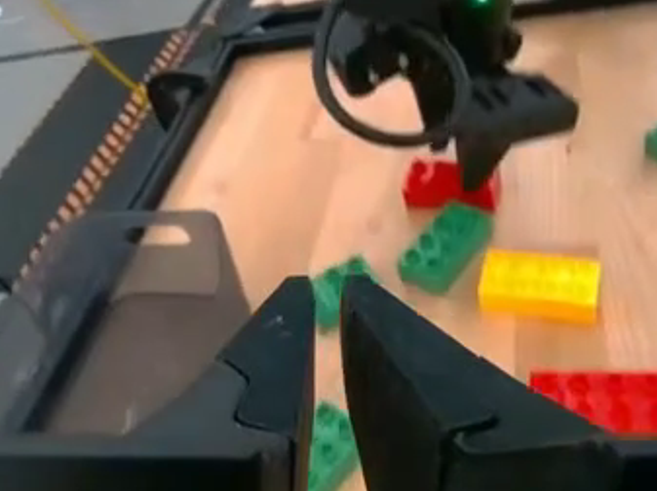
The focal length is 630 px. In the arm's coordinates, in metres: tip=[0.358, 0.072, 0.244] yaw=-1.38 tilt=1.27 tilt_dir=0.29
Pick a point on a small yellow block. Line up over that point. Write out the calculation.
Small yellow block: at (537, 285)
Spot straight below the gripper: below the picture
Offset right in the picture ≈ 0.084 m
Offset up in the picture ≈ 0.183 m
Picture right, in the arm's axes = (cos(yaw), sin(yaw)) = (cos(-1.38), sin(-1.38)) = (0.190, -0.982)
Picture up, in the arm's axes = (-sin(yaw), cos(yaw)) = (0.982, 0.190)
Move = offset right × picture right + offset up × picture up = 0.084 × (0.190, -0.982) + 0.183 × (0.982, 0.190) = (0.196, -0.048) m
New position = tip + move = (0.358, 0.072) + (0.196, -0.048) = (0.554, 0.024) m
Length of the move = √(0.196² + (-0.048)²) = 0.202 m
Lined up already (within 0.02 m)? 0.202 ≥ 0.02, so no
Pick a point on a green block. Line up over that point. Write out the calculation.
Green block: at (453, 238)
Spot straight below the gripper: below the picture
Offset right in the picture ≈ 0.048 m
Offset up in the picture ≈ 0.234 m
Picture right, in the arm's axes = (cos(yaw), sin(yaw)) = (cos(-1.38), sin(-1.38)) = (0.190, -0.982)
Picture up, in the arm's axes = (-sin(yaw), cos(yaw)) = (0.982, 0.190)
Move = offset right × picture right + offset up × picture up = 0.048 × (0.190, -0.982) + 0.234 × (0.982, 0.190) = (0.239, -0.003) m
New position = tip + move = (0.358, 0.072) + (0.239, -0.003) = (0.597, 0.069) m
Length of the move = √(0.239² + (-0.003)²) = 0.239 m
Lined up already (within 0.02 m)? 0.239 ≥ 0.02, so no
